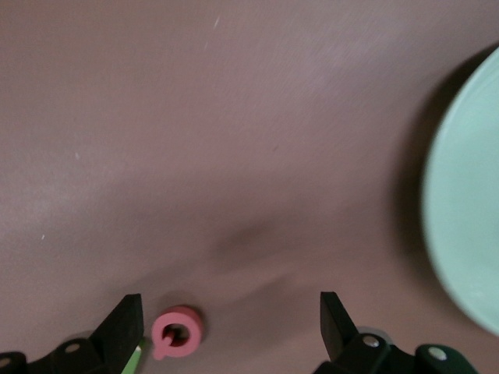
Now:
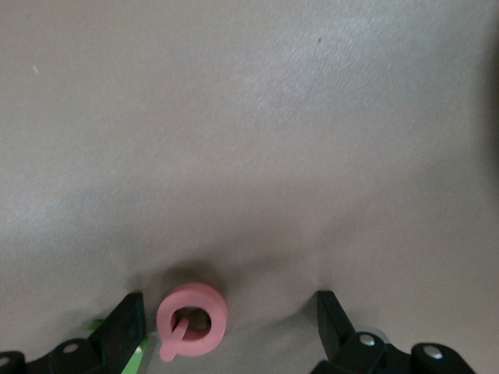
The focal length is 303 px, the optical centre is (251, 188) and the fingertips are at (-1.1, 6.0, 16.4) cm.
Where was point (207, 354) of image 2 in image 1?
[187, 355]
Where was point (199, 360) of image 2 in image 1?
[181, 360]
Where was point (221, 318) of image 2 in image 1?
[198, 332]
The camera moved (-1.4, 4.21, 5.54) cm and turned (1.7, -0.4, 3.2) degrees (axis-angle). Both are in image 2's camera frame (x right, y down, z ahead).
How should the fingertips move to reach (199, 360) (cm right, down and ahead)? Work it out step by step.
Same point in image 1: (181, 360)
Lens distortion: small, but there's too little parallax to triangulate reliably
Depth ≈ 14.8 cm
Right of the camera = (x − centre x) × depth / focal length = (199 − 251) × 14.8 / 303 = -2.5 cm
Down from the camera = (y − centre y) × depth / focal length = (360 − 188) × 14.8 / 303 = 8.4 cm
Offset = (right, down, depth) − fingertips = (-2.5, 8.4, 14.8) − (-1.1, 6.0, 16.4) = (-1.4, 2.4, -1.6) cm
If I closed now, would that point be between the fingertips? no
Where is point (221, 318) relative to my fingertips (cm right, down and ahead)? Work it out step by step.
Same point in image 1: (198, 332)
Lens distortion: small
Corrected for the turn = (198, 332) rotated by (-1.7, 0.4, -3.2) degrees = (208, 346)
Disparity in y = 346 − 318 = 28 px
Pixels from centre = 346 − 188 = 158 px
Depth = (focal length × move down − pixels from centre × move ahead) / disparity = (303 × 4.21 − 158 × 5.54) / 28 = (1275.63 − 875.32) / 28 = 400.31 / 28 = 14.3 cm
Right of the camera = (x − centre x) × depth / focal length = (221 − 251) × 14.3 / 303 = -1.4 cm
Down from the camera = (y − centre y) × depth / focal length = (318 − 188) × 14.3 / 303 = 6.1 cm
Offset = (right, down, depth) − fingertips = (-1.4, 6.1, 14.3) − (-1.1, 6.0, 16.4) = (-0.3, 0.1, -2.1) cm
If I closed now, would that point be between the fingertips? yes
